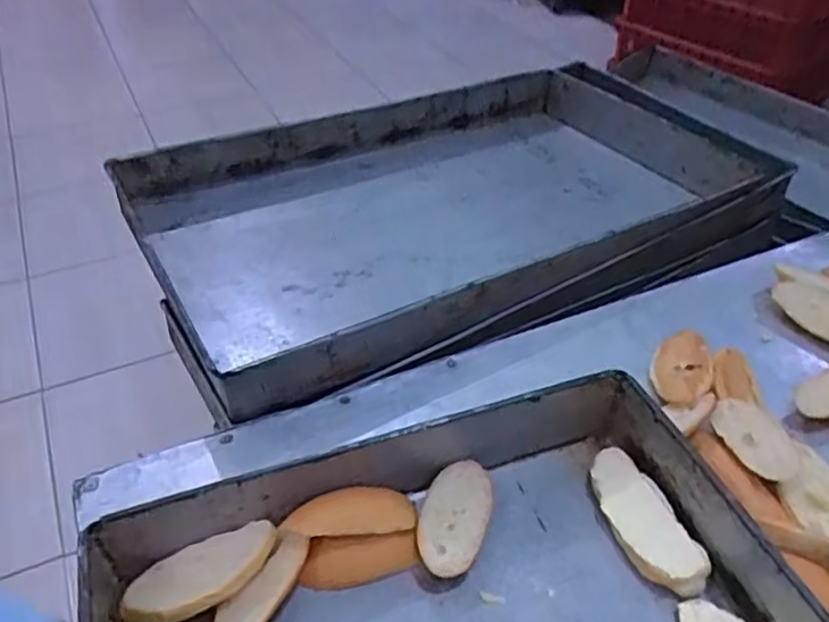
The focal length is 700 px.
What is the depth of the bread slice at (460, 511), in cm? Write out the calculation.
Endpoints: (474, 460), (436, 577)
True span ≈ 8.1 cm
Span in pixels = sqrt((474 - 436)^2 + (577 - 460)^2) = 123 px
Depth = focal length * true span / span in pixels = 700 * 8.1 / 123 = 46.1 cm
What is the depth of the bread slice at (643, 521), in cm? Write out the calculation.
Endpoints: (595, 456), (696, 595)
True span ≈ 11.4 cm
Span in pixels = sqrt((696 - 595)^2 + (595 - 456)^2) = 172 px
Depth = focal length * true span / span in pixels = 700 * 11.4 / 172 = 46.4 cm
